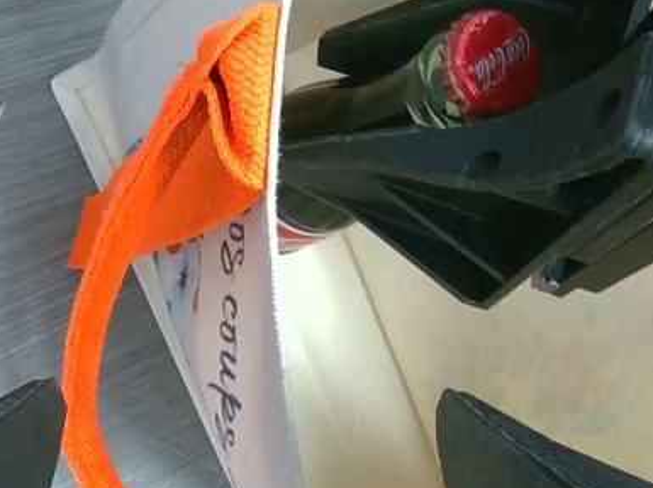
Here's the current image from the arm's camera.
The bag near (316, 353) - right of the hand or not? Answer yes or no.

Yes.

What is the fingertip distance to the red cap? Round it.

Approximately 0.10 metres.

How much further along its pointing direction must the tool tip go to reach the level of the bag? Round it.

Approximately 0.16 metres.

